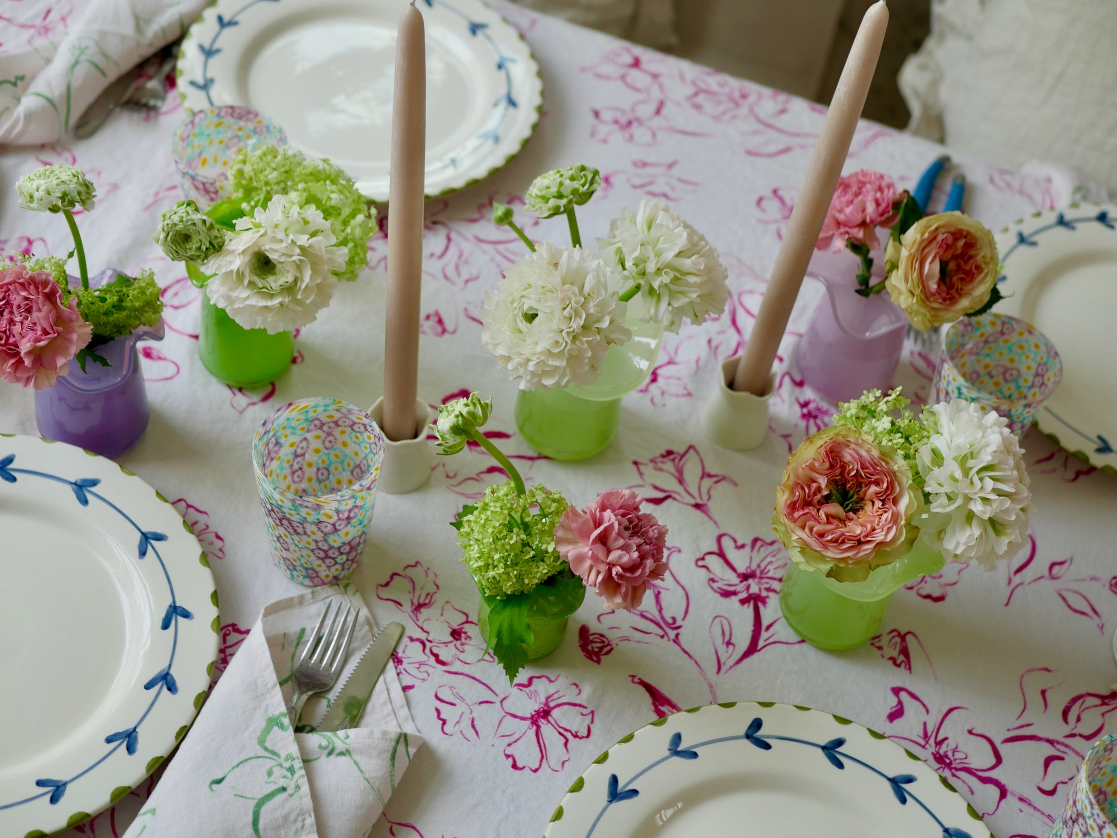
The true length of the green glass vase at [849, 600], not its pixel size, is 9.9 cm.
The object referred to as the purple glass vase at [99, 395] is roughly 10.6 cm long.
Measured across, the patterned drinking glass at [317, 485] comes to 6.9 cm.
From the lens, the silver fork at [320, 658] is about 85.6 cm away.
A ruler laid along the patterned drinking glass at [317, 485] would read about 10.8 cm.
